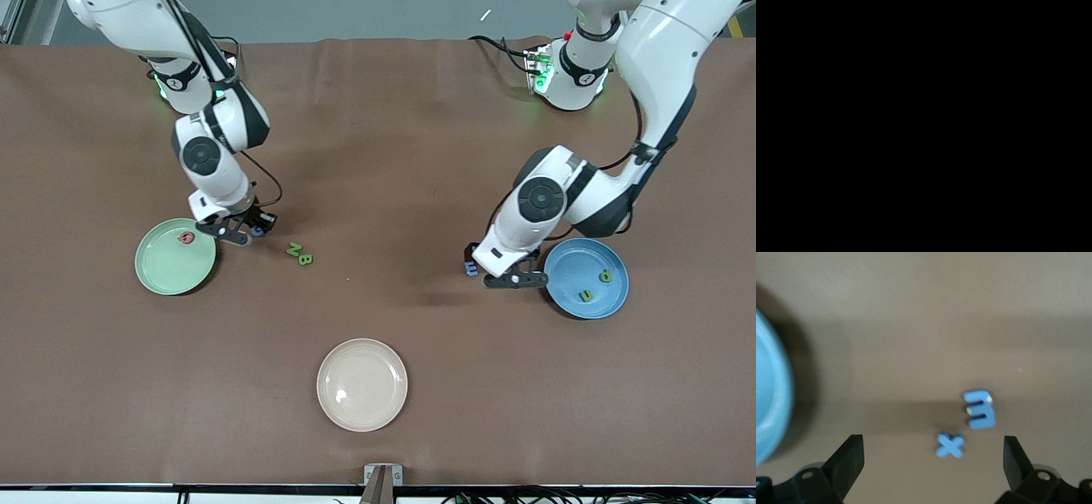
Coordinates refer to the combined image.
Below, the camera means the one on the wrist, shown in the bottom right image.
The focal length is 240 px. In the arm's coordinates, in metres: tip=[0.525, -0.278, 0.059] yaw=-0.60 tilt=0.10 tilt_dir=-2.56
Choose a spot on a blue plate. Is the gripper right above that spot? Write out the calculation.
Blue plate: pixel (766, 393)
Going straight down, the gripper lands at: (940, 411)
Error right in the image ~ -0.164 m
Error up in the image ~ 0.022 m
Image right, in the arm's axes = (cos(yaw), sin(yaw)) = (cos(-0.60), sin(-0.60)) = (0.825, -0.565)
Image up, in the arm's axes = (-sin(yaw), cos(yaw)) = (0.565, 0.825)
Move = error right * image right + error up * image up = -0.164 * (0.825, -0.565) + 0.022 * (0.565, 0.825) = (-0.123, 0.111) m
Target = tip + move = (0.525, -0.278) + (-0.123, 0.111) = (0.402, -0.167) m
Distance to move = sqrt((-0.123)**2 + 0.111**2) = 0.166 m
Lined up (within 0.02 m)? 0.166 >= 0.02, so no
